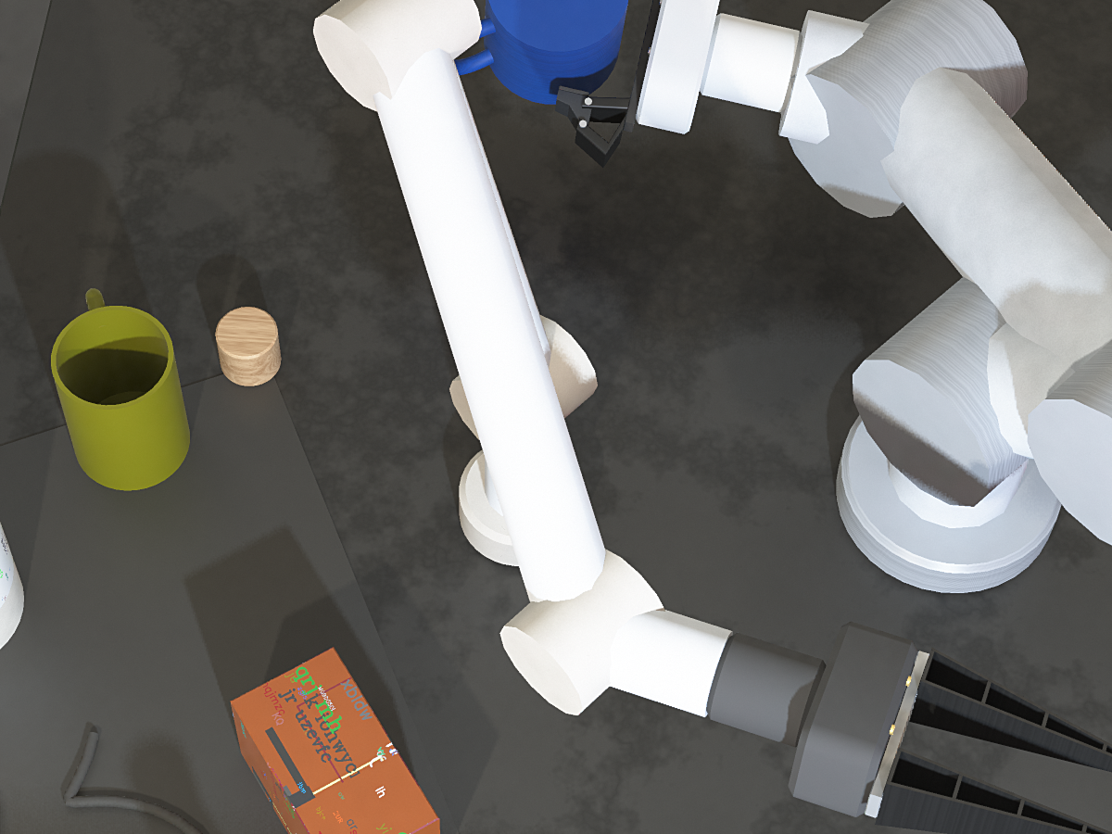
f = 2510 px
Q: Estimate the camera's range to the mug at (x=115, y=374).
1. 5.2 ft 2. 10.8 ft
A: 1
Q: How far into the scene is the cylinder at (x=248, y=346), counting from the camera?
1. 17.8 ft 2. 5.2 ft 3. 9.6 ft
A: 2
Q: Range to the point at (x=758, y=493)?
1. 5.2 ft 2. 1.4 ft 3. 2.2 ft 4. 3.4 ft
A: 1
